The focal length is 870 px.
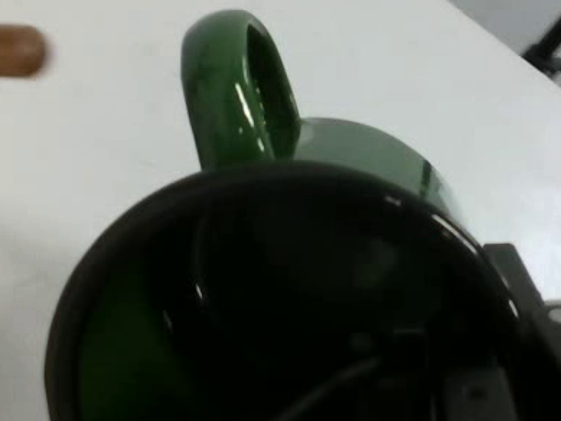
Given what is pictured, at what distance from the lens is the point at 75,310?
0.153 metres

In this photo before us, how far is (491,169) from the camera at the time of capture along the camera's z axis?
487mm

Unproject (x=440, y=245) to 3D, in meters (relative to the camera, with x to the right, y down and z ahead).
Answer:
(0.027, 0.006, 0.148)

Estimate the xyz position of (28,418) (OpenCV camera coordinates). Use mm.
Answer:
(-81, 67, 290)

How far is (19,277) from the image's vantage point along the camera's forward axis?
32.0 centimetres

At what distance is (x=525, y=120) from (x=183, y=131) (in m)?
0.239

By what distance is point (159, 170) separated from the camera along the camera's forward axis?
37.8 cm

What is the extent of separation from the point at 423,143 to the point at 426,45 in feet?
0.290

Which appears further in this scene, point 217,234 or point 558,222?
point 558,222

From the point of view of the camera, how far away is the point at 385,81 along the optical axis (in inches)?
19.26

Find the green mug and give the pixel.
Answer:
[309,211]

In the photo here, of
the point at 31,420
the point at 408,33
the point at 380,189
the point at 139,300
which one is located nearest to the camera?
the point at 380,189

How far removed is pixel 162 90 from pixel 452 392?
0.308m

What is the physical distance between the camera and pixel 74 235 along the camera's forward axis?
0.340m

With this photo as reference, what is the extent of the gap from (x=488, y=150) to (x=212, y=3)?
176 millimetres

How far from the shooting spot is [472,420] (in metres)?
0.115

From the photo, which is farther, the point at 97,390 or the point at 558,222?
the point at 558,222

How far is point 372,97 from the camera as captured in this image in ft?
1.563
